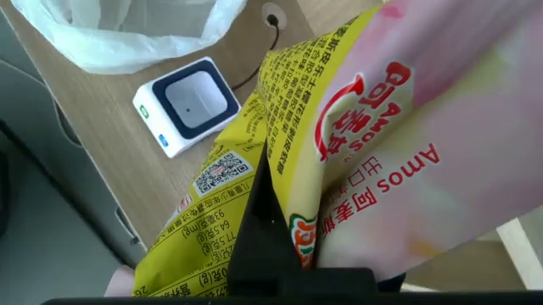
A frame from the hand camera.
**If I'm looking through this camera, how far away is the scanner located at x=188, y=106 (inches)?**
around 14.3 in

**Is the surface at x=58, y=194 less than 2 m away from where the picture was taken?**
yep

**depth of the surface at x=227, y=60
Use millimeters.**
around 472 mm

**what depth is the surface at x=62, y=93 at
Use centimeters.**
around 35.2 cm

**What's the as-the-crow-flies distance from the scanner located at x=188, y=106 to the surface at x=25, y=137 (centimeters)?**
around 82.6 cm

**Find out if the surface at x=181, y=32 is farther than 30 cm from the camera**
yep

